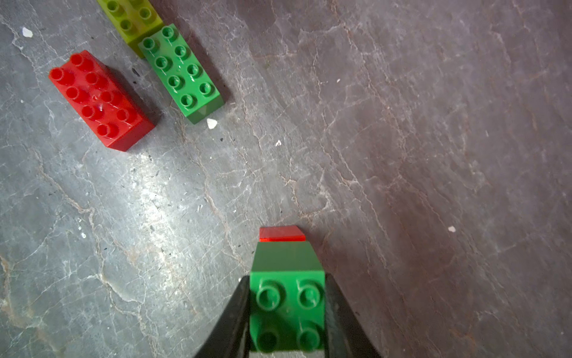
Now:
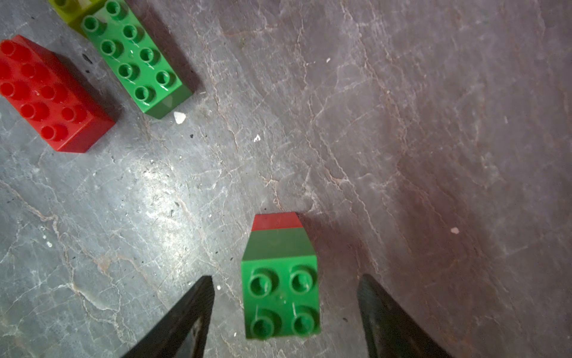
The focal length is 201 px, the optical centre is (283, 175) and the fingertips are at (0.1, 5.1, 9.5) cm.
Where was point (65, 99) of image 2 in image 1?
[120, 103]
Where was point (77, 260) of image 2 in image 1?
[108, 251]
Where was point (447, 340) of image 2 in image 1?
[452, 335]
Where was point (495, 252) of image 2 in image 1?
[488, 249]
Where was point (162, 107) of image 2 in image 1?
[198, 114]
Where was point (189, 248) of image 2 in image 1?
[214, 241]
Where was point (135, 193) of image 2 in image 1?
[168, 188]
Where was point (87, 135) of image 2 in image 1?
[133, 134]
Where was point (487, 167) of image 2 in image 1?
[475, 173]
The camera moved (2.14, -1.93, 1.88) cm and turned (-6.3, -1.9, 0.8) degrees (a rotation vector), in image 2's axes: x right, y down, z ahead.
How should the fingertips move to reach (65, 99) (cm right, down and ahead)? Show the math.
In image 1: (120, 103)
Lens distortion: small
Corrected for the turn = (120, 103) rotated by (6.3, 1.9, -0.8) degrees = (123, 82)
Disparity in x = 123 - 65 = 58 px
Pixels from centre = 123 - 283 = -160 px
Depth = (focal length · move right - pixels from centre · move ahead) / disparity = (201 · 2.14 - (-160) · 1.88) / 58 = (430.14 - (-300.8)) / 58 = 730.94 / 58 = 12.6 cm
Right of the camera ≈ -13.7 cm
Down from the camera ≈ -4.4 cm
Offset = (right, down, depth) - fingertips = (-13.7, -4.4, 12.6) - (0.1, 5.1, 9.5) = (-13.8, -9.5, 3.1) cm
Between the fingers? no
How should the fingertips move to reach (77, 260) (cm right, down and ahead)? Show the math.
In image 1: (108, 251)
Lens distortion: small
Corrected for the turn = (108, 251) rotated by (6.3, 1.9, -0.8) degrees = (126, 227)
Disparity in x = 126 - 77 = 49 px
Pixels from centre = 126 - 283 = -157 px
Depth = (focal length · move right - pixels from centre · move ahead) / disparity = (201 · 2.14 - (-157) · 1.88) / 49 = (430.14 - (-295.16)) / 49 = 725.3 / 49 = 14.8 cm
Right of the camera ≈ -15.2 cm
Down from the camera ≈ 5.9 cm
Offset = (right, down, depth) - fingertips = (-15.2, 5.9, 14.8) - (0.1, 5.1, 9.5) = (-15.3, 0.8, 5.3) cm
Between the fingers? no
